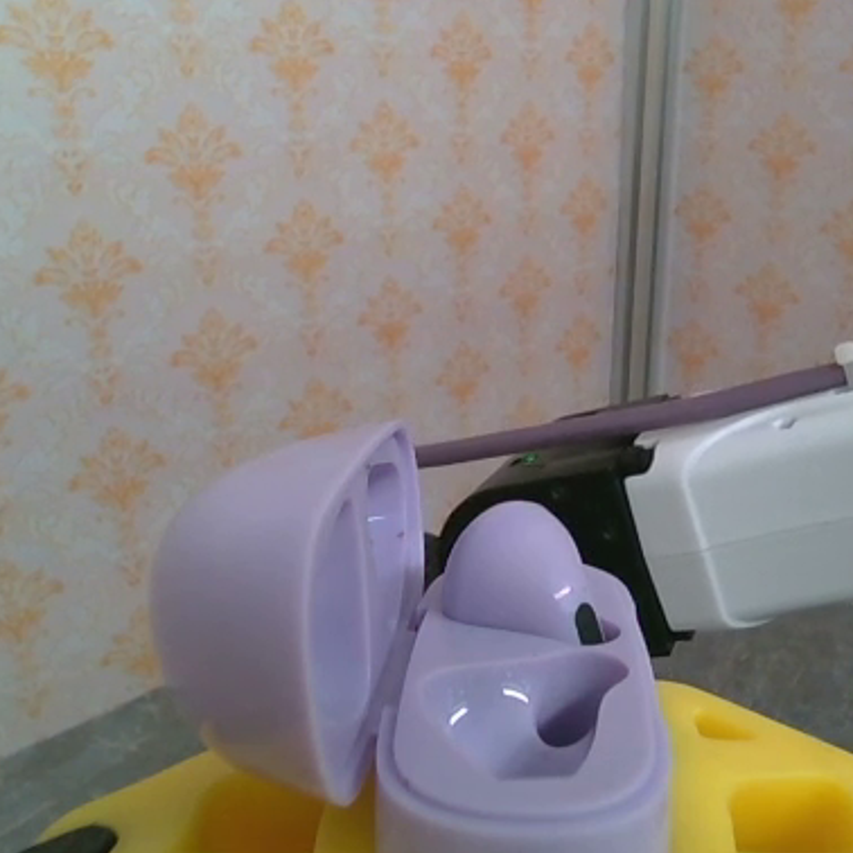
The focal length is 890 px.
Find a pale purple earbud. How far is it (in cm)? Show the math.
Position in the image: (515, 574)
Edge pixels: (451, 554), (588, 579)
Size in pixels = √((588 − 451)² + (579 − 554)²) = 139 px
Physical size ≈ 1.3 cm
Distance = focal length × physical size / size in pixels = 890 × 1.3 / 139 = 8.3 cm
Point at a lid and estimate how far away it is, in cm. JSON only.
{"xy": [289, 567], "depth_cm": 5.4}
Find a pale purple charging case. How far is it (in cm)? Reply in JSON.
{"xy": [515, 748], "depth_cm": 6.6}
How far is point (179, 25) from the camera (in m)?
0.505
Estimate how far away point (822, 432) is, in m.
0.218
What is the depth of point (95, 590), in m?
0.553
